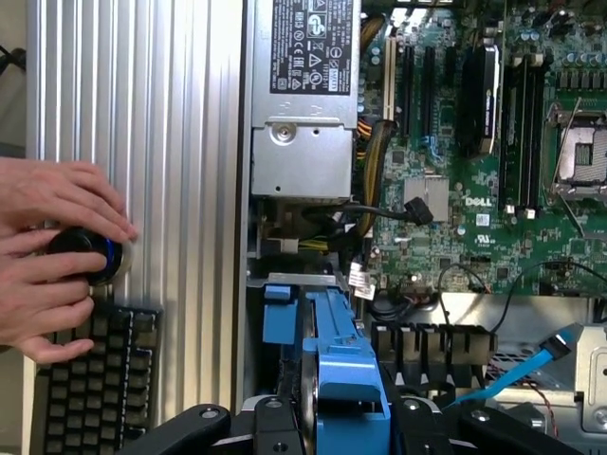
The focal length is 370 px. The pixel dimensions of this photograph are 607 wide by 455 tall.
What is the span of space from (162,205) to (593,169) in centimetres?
45.0

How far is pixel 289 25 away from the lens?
23.2 centimetres

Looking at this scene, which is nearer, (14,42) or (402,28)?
(402,28)

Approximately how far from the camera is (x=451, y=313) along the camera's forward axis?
395 mm

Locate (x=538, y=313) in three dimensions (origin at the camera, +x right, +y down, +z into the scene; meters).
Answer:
(0.249, 0.086, 0.391)

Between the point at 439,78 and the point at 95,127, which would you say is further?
the point at 95,127

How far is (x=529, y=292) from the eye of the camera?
37.9 centimetres

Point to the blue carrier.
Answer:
(343, 374)

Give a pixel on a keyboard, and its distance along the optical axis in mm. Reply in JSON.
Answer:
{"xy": [90, 392], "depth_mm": 387}

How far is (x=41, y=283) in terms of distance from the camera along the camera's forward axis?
12.61 inches

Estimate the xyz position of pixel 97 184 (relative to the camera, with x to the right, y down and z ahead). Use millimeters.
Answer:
(-206, -48, 372)

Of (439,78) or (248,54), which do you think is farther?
(439,78)

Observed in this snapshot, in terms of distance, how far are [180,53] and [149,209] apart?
0.575 ft

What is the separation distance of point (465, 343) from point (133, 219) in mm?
357

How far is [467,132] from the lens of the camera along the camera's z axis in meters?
0.339

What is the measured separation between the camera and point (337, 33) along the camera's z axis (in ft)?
0.760

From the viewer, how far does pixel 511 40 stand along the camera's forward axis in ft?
1.210

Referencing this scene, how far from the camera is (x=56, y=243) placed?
0.356 meters

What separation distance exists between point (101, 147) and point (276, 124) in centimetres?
27.4
